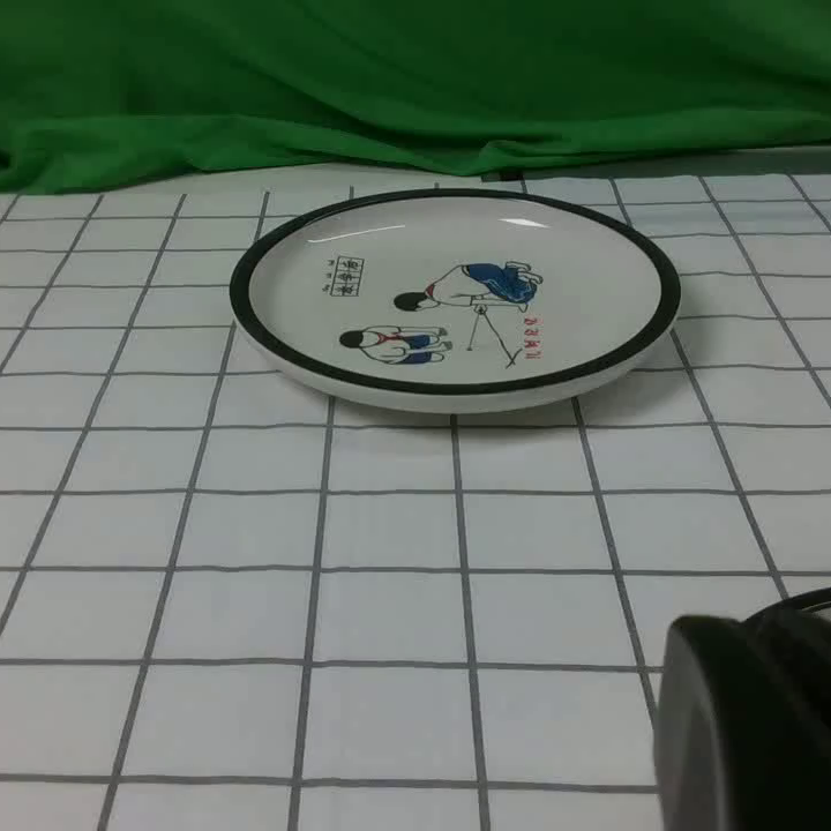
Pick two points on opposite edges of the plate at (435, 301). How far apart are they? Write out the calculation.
True size ≈ 18.4 cm
Edges: (231, 301), (679, 301)
Size in the image = 679 − 231 = 448 px
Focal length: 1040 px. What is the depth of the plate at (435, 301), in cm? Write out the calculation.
Distance = focal length × true size / size in the image = 1040 × 18.4 / 448 = 42.7 cm
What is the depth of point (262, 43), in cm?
60.2
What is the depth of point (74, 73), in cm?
61.4
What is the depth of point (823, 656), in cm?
8.5
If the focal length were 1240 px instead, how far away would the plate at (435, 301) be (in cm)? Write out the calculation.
Distance = focal length × true size / size in the image = 1240 × 18.4 / 448 = 50.9 cm
